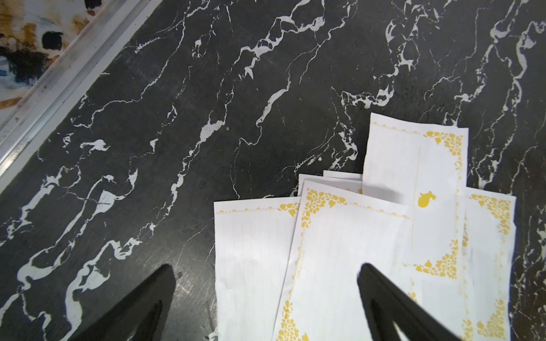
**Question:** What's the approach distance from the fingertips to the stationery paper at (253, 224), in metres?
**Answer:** about 0.076 metres

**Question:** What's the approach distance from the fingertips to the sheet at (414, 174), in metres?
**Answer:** about 0.107 metres

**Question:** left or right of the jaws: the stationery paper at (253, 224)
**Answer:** left

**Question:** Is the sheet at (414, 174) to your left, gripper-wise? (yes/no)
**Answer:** no

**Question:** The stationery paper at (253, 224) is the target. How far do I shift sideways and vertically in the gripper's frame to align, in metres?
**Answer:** left: 0.013 metres and down: 0.039 metres

